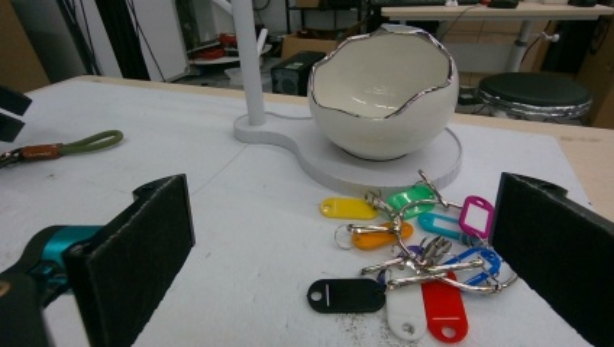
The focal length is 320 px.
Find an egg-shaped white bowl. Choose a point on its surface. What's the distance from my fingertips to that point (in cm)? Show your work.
Where the fingertips would meet: at (331, 191), depth ≈ 11.2 cm
Egg-shaped white bowl: at (381, 93), depth ≈ 33.3 cm
Forward = object depth − fingertip depth = 33.3 − 11.2 = 22.1 cm
Right of the fingertips ≈ 7.1 cm
Down from the fingertips ≈ -9.1 cm
Straight-line distance = √(forward² + right² + down²) = √(22.1² + 7.1² + (-9.1)²) = 24.9 cm
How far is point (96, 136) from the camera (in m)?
0.372
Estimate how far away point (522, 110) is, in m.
0.922
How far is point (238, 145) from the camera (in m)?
0.362
